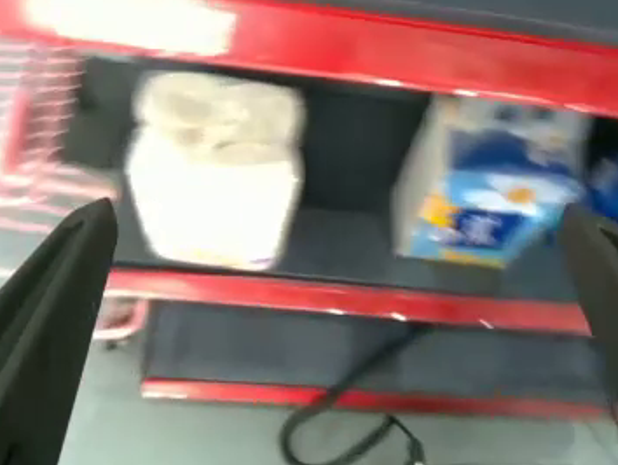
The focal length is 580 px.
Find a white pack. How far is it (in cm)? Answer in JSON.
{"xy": [215, 168], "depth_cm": 57.2}
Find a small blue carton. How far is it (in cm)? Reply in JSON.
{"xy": [487, 177], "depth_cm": 55.2}
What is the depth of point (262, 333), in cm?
111.5
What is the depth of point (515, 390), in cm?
113.4
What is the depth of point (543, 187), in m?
0.56
